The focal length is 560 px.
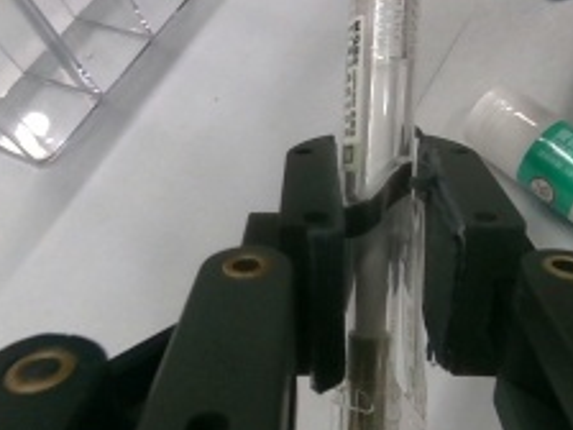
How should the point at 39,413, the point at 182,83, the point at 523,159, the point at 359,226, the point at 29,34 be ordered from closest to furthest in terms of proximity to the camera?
1. the point at 39,413
2. the point at 359,226
3. the point at 523,159
4. the point at 29,34
5. the point at 182,83

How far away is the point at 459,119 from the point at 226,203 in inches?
3.87

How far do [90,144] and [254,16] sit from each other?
100 millimetres

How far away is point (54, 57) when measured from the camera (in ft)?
0.81

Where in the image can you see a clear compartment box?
(14, 37)

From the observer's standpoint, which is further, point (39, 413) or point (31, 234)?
point (31, 234)

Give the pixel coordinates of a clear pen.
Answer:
[384, 37]

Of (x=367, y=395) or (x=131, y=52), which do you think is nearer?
(x=367, y=395)

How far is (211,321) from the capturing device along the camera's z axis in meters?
0.07

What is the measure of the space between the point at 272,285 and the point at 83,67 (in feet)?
0.71

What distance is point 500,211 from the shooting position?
8.4cm

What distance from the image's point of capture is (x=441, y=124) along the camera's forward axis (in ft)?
0.71

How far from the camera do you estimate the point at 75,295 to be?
21.9cm

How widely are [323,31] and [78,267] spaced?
0.15 m

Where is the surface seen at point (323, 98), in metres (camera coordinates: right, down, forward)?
(0.016, -0.050, 0.240)

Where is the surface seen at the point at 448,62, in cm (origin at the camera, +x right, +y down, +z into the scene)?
(7.0, -6.5, 23.4)

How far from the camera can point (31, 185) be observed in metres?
0.26

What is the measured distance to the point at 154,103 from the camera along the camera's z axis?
26.5cm

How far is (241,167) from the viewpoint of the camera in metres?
0.23
